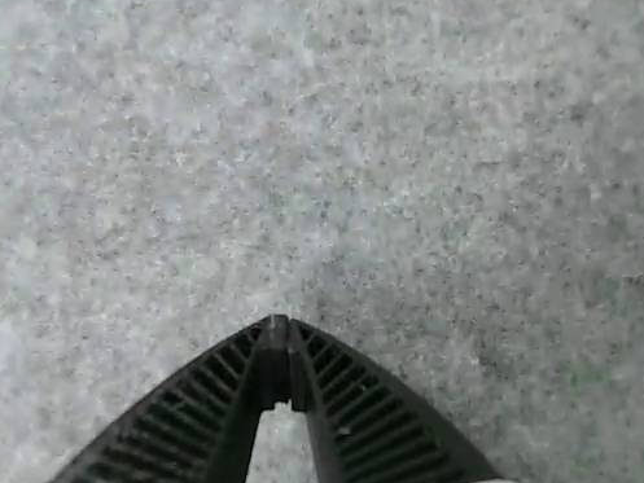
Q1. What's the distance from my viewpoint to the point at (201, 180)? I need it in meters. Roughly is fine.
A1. 0.14

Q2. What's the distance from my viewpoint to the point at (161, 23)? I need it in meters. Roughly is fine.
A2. 0.14

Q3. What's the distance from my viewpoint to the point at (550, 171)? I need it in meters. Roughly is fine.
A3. 0.13

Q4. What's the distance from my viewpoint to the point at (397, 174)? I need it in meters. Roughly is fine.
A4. 0.13

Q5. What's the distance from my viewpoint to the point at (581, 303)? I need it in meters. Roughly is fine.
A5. 0.12

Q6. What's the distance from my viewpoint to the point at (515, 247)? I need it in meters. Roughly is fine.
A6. 0.13

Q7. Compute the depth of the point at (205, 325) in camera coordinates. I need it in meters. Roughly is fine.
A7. 0.13

